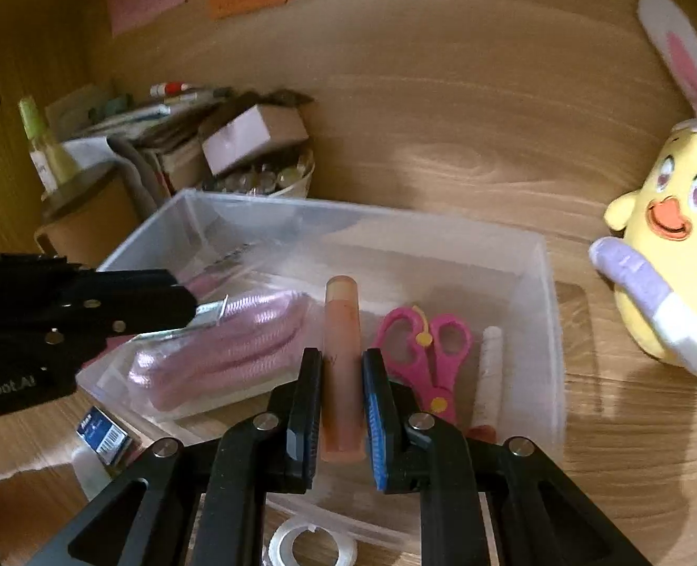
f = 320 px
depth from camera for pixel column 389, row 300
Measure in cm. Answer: Around 23.0 centimeters.
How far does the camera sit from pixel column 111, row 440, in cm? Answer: Around 15.4 centimeters.
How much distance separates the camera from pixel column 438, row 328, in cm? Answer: Around 20.2 centimeters.
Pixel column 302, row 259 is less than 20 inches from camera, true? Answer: Yep.
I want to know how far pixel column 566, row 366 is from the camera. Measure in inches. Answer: Around 7.1 inches.
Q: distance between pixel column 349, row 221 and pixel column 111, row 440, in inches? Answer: Around 8.5 inches.
